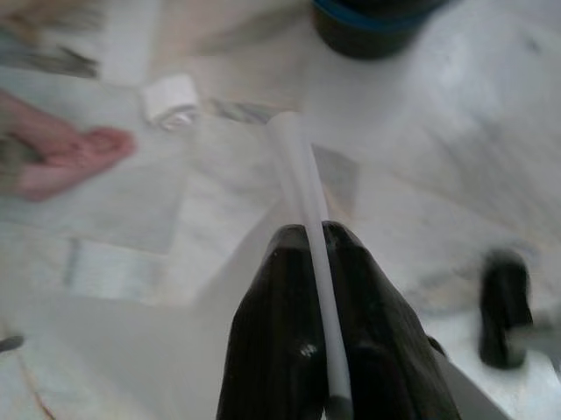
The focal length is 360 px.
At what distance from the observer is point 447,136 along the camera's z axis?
65.0 cm

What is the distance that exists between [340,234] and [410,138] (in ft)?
2.10

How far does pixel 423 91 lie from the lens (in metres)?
0.67

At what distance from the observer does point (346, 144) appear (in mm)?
666

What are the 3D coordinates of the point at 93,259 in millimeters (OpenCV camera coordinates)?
(-366, 100, 690)

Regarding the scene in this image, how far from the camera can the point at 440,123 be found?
0.66m

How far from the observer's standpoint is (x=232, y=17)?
0.78 meters

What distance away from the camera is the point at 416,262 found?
62.5 cm

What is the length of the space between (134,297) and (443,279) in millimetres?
564

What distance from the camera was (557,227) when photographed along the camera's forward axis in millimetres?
613

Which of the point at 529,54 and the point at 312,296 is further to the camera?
the point at 529,54

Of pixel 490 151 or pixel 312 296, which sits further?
pixel 490 151

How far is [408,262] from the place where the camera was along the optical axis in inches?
24.68

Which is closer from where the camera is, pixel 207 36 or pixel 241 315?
pixel 241 315

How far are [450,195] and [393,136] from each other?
15.0 centimetres

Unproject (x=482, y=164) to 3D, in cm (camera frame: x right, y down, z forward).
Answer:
(36.8, -8.0, 63.8)

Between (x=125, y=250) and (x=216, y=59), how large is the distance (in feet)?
1.42
